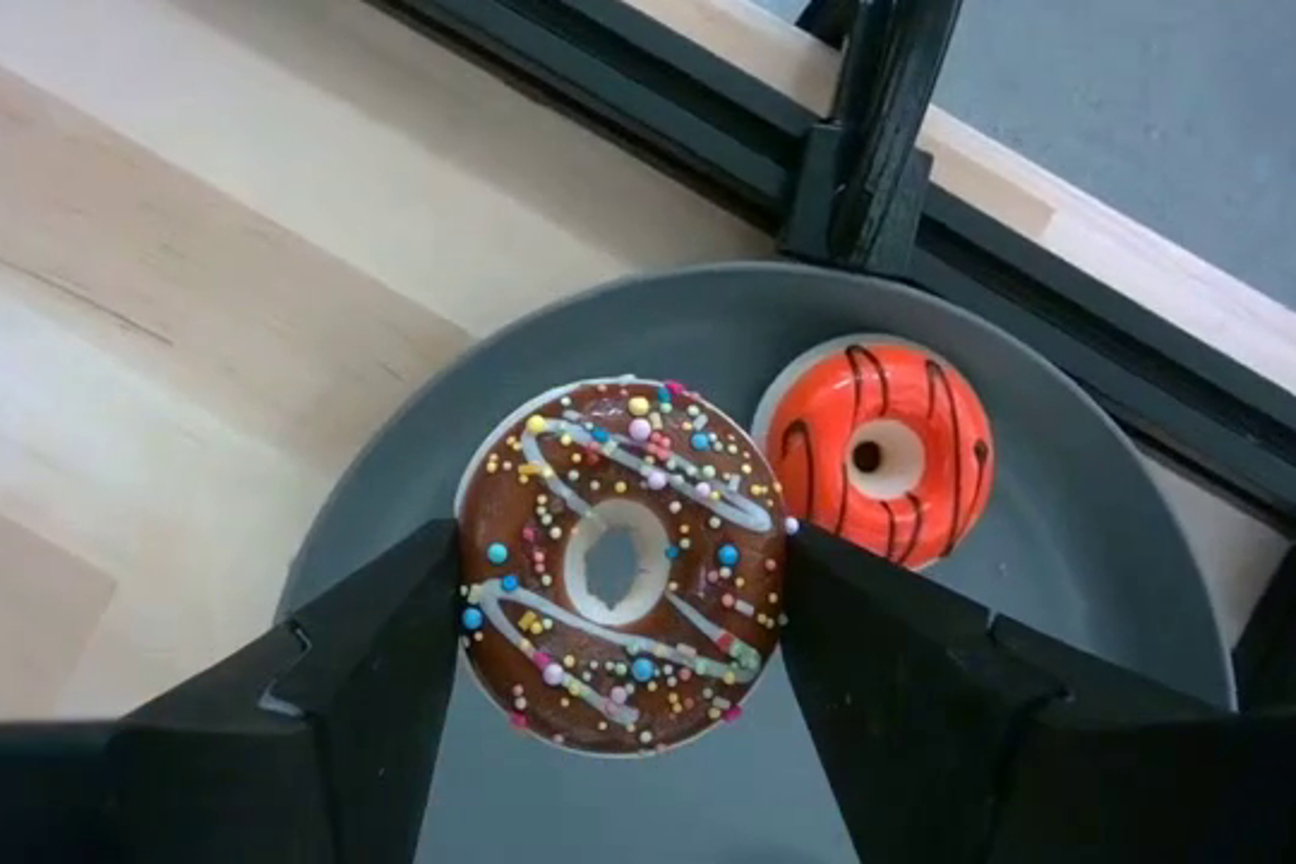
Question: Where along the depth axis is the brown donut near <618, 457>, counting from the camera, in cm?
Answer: roughly 10cm

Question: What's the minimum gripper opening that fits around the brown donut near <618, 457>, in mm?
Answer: roughly 40mm

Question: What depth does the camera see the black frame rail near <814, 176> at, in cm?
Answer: roughly 15cm

